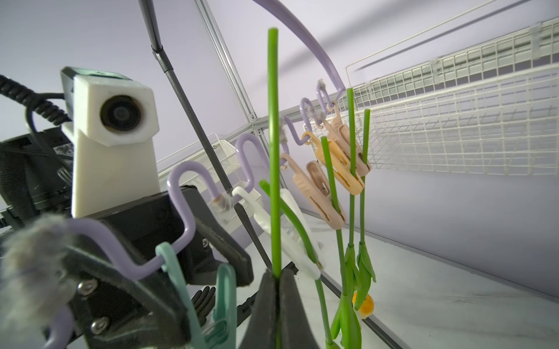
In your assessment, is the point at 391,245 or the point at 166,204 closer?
the point at 166,204

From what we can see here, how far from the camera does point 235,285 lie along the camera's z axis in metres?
0.103

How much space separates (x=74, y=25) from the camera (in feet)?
1.746

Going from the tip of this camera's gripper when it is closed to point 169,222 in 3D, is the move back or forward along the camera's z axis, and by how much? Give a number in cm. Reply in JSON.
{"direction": "forward", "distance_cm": 4.5}

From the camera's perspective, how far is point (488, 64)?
245 millimetres

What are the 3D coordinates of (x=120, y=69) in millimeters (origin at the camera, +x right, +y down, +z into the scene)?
(-469, -284, 589)

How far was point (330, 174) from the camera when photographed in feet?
0.452

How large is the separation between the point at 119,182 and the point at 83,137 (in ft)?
0.096

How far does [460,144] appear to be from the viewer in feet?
1.090

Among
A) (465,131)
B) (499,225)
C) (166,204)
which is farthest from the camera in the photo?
(499,225)

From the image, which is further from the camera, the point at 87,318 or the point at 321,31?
the point at 321,31

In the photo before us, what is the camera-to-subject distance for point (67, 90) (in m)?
0.105

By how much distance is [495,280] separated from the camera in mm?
372

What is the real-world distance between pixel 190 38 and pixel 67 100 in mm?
720

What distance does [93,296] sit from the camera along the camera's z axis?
0.325ft

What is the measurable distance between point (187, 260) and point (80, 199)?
70 millimetres

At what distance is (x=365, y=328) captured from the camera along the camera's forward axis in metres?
0.393

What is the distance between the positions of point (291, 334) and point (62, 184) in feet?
0.642

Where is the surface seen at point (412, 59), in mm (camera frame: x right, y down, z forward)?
(222, -169, 320)

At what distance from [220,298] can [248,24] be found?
26.13 inches

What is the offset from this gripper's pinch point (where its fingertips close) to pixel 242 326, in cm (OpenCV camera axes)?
(-8.9, 32.7, 41.3)

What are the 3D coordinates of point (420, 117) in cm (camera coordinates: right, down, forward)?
(25.9, -8.8, 35.1)

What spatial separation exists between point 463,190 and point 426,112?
0.509 ft

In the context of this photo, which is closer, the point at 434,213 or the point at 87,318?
the point at 87,318

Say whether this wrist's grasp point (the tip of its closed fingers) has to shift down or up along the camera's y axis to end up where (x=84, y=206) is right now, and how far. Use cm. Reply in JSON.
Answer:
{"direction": "up", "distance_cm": 3.1}

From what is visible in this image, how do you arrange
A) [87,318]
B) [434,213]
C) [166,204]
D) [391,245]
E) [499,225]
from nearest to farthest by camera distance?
[87,318] → [166,204] → [499,225] → [434,213] → [391,245]

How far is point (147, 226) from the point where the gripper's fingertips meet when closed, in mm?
92
